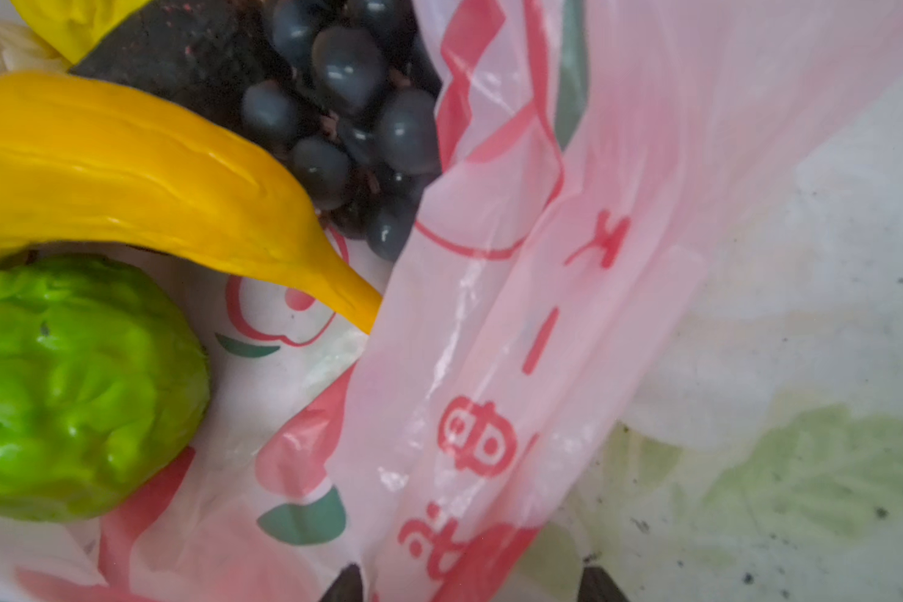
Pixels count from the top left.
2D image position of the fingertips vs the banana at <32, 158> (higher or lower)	lower
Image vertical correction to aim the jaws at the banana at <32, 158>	up
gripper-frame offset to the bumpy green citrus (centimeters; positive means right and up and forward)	[-10, 4, 2]
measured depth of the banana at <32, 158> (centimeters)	8
